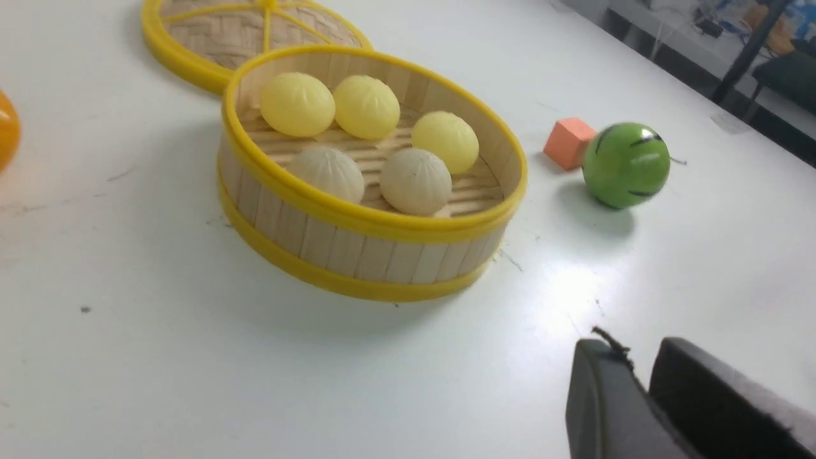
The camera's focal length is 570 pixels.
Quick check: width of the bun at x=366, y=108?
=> approximately 0.051 m
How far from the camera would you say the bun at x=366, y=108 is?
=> approximately 0.446 m
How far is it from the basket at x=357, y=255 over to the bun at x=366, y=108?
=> approximately 0.145 m
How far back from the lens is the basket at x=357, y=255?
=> approximately 0.354 m
